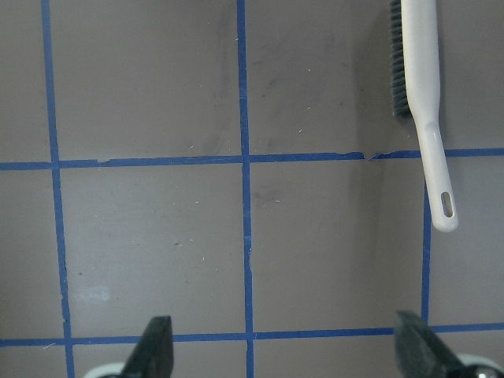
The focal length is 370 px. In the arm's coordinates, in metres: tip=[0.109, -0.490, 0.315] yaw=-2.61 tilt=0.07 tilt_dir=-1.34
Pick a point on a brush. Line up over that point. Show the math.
Brush: pixel (413, 17)
Where the gripper would land: (259, 226)
Error right in the picture: about 0.170 m
Error up in the picture: about 0.233 m
Picture right, in the arm's axes = (cos(yaw), sin(yaw)) = (cos(-2.61), sin(-2.61)) = (-0.862, -0.507)
Picture up, in the arm's axes = (-sin(yaw), cos(yaw)) = (0.507, -0.862)
Move = error right * picture right + error up * picture up = 0.170 * (-0.862, -0.507) + 0.233 * (0.507, -0.862) = (-0.028, -0.287) m
Goal = tip + move = (0.109, -0.490) + (-0.028, -0.287) = (0.081, -0.777) m
Length of the move = sqrt((-0.028)^2 + (-0.287)^2) = 0.288 m
Lined up before moving (within 0.02 m)? 0.288 >= 0.02, so no
